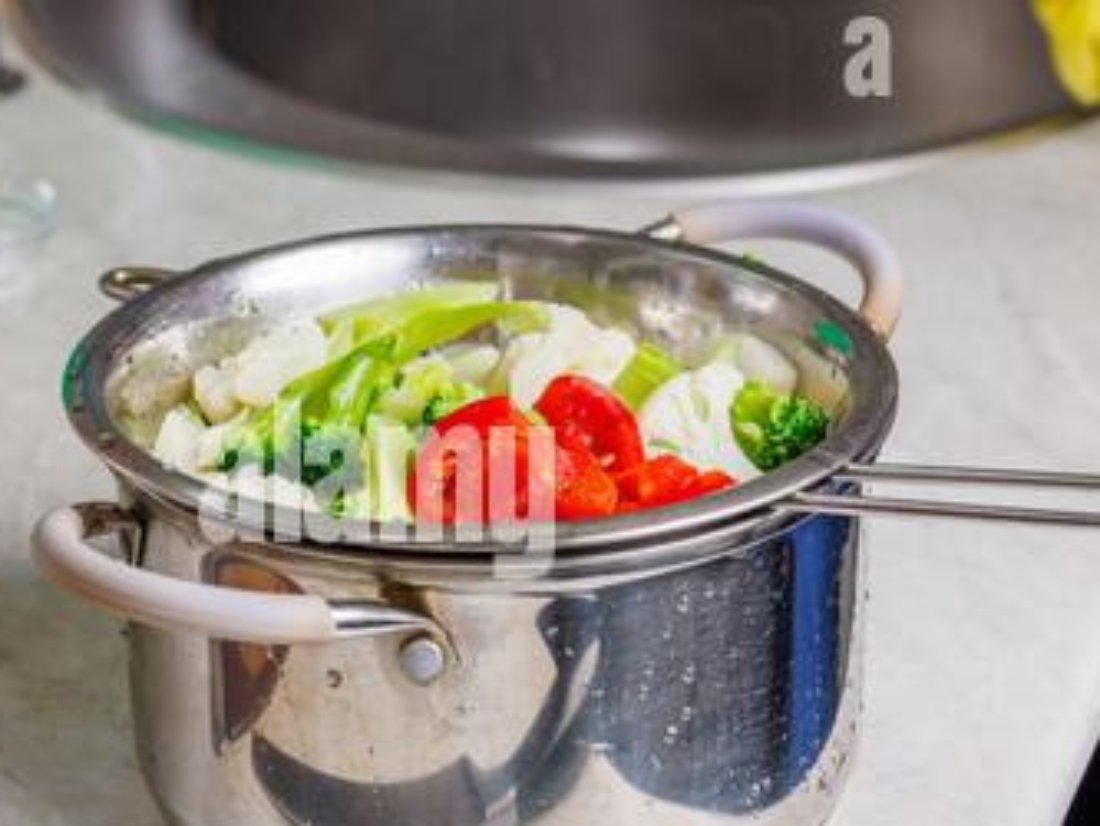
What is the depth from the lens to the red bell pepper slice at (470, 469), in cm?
115.9
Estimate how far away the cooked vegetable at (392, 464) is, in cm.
118.1
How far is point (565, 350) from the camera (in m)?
1.250
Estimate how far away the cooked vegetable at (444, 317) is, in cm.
127.2
